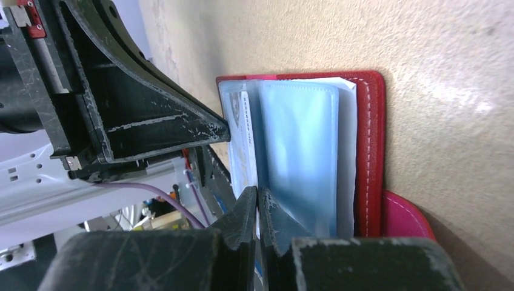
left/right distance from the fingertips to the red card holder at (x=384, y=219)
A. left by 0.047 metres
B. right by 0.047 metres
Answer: B
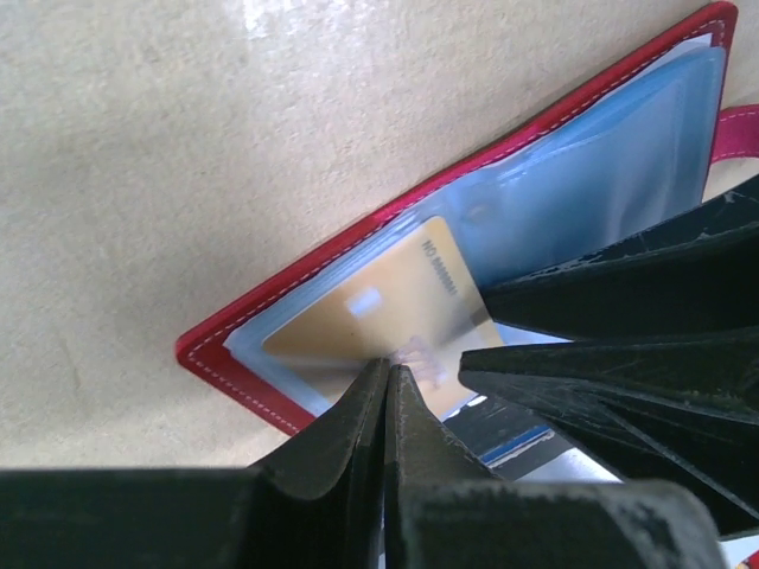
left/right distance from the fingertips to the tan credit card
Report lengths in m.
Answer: Right by 0.005 metres
